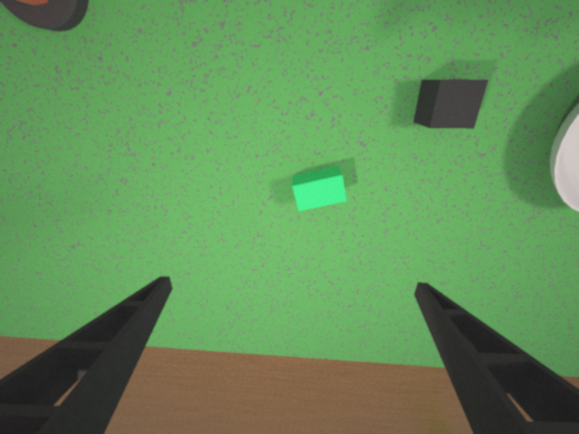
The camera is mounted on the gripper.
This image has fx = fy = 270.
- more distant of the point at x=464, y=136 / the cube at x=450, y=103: the point at x=464, y=136
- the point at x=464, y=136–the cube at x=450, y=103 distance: 3 inches
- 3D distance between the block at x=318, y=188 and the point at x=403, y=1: 8 inches
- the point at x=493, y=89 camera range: 12 inches
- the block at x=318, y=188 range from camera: 13 inches
